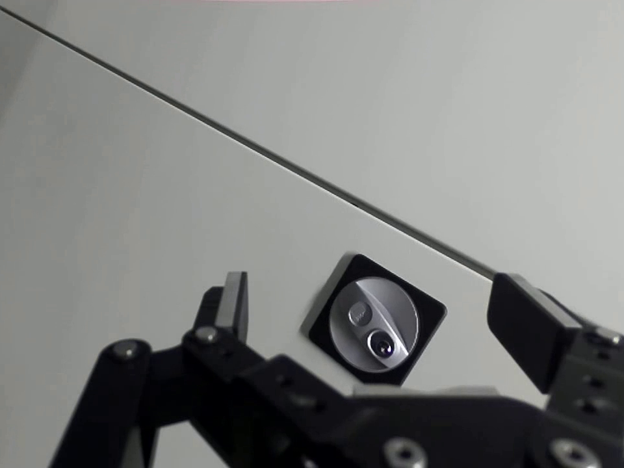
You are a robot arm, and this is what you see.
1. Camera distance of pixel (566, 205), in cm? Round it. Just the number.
33
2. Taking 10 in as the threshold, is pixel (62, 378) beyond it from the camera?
yes
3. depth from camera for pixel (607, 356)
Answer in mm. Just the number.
112
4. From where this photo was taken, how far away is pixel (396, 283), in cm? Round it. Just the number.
36
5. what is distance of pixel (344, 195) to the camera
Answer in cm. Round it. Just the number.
40
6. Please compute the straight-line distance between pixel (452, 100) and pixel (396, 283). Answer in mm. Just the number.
156
